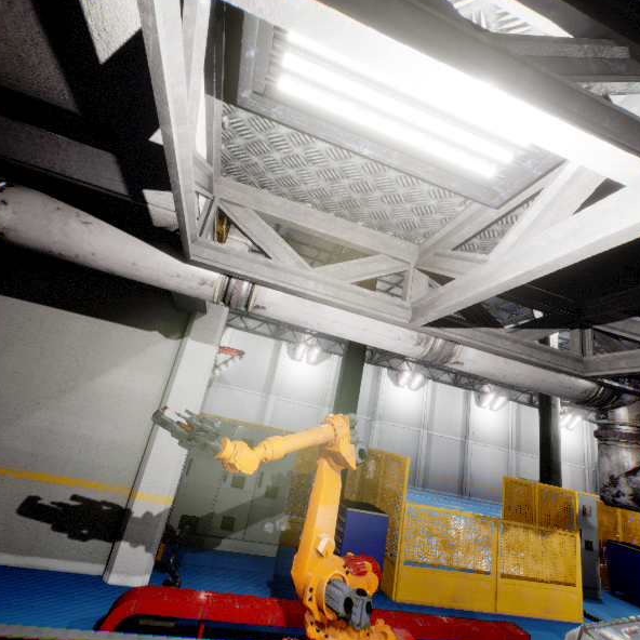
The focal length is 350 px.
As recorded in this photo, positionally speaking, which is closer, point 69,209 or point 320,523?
point 69,209

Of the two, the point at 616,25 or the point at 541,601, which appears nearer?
the point at 616,25

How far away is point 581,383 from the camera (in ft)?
12.1

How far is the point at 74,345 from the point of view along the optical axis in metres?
5.21

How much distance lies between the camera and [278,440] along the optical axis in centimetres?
289

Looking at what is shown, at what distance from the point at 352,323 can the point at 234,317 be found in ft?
73.3

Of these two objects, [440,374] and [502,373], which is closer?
[502,373]

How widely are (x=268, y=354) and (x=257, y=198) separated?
2206 cm

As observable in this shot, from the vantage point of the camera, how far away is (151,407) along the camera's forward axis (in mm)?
5310

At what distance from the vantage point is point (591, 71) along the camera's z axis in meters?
1.29

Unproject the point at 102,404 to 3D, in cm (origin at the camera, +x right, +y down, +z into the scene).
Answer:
(-324, 126, 513)

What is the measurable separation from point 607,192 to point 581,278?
4.09 feet

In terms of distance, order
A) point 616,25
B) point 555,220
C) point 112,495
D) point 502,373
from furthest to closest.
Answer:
point 112,495
point 502,373
point 555,220
point 616,25

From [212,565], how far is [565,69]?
23.3 ft

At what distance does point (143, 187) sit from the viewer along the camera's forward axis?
2.58 metres

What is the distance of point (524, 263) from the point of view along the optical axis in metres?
2.01

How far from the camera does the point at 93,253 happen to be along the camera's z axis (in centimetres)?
266

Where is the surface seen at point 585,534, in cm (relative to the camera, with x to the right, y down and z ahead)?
(651, 525, 864)

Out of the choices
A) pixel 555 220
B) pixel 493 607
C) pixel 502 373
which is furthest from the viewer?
pixel 493 607

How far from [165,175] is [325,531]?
3.33m

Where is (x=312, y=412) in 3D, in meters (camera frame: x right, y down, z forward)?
(-0.50, 6.48, 24.45)

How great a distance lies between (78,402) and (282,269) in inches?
166

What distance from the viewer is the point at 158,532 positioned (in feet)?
15.8
